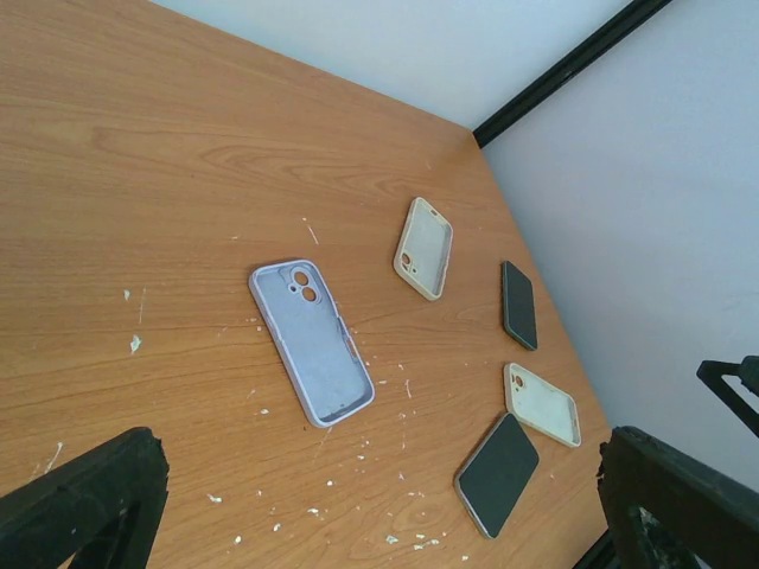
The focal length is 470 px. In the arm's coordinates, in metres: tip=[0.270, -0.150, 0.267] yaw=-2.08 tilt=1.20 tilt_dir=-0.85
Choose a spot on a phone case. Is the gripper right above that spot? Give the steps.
Phone case: pixel (320, 356)
Spot straight below the gripper: (81, 561)
Error right in the image ≈ 0.139 m
Error up in the image ≈ 0.173 m
Image right, in the arm's axes = (cos(yaw), sin(yaw)) = (cos(-2.08), sin(-2.08)) = (-0.487, -0.873)
Image up, in the arm's axes = (-sin(yaw), cos(yaw)) = (0.873, -0.487)
Move = error right × image right + error up × image up = 0.139 × (-0.487, -0.873) + 0.173 × (0.873, -0.487) = (0.083, -0.206) m
New position = tip + move = (0.270, -0.150) + (0.083, -0.206) = (0.353, -0.356) m
Distance to move = √(0.083² + (-0.206)²) = 0.222 m
Lined up (within 0.02 m)? 0.222 ≥ 0.02, so no
